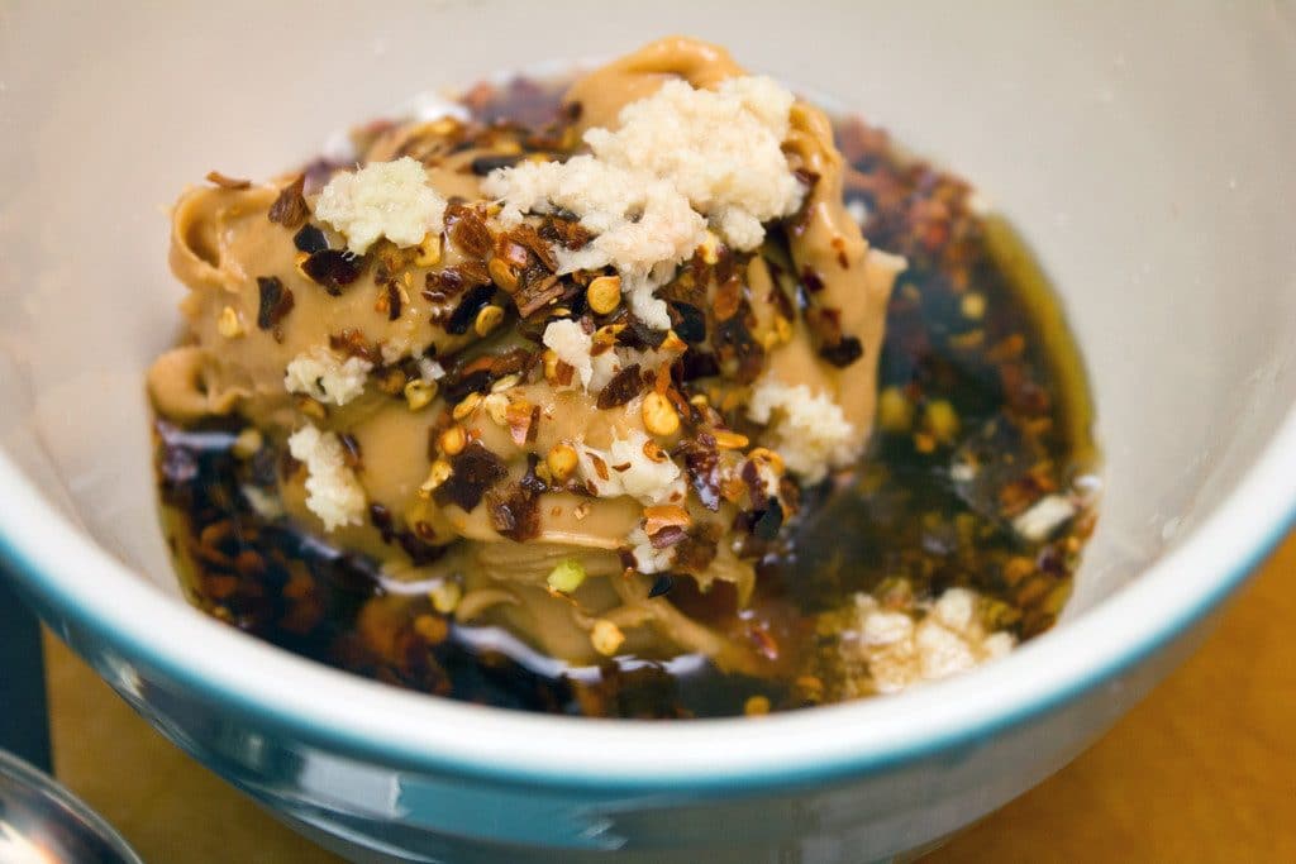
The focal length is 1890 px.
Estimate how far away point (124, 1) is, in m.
0.18
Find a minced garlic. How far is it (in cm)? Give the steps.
Location: (666, 182)
Edge pixels: (503, 222), (786, 133)
Apparent size = √((786 - 503)² + (222 - 133)²) = 297 px
Physical size ≈ 2.6 cm
Depth = focal length · physical size / apparent size = 1890 · 2.6 / 297 = 16.5 cm
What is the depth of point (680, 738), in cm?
11.7
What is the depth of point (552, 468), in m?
0.16
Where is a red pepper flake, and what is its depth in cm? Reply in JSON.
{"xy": [519, 505], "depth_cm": 15.8}
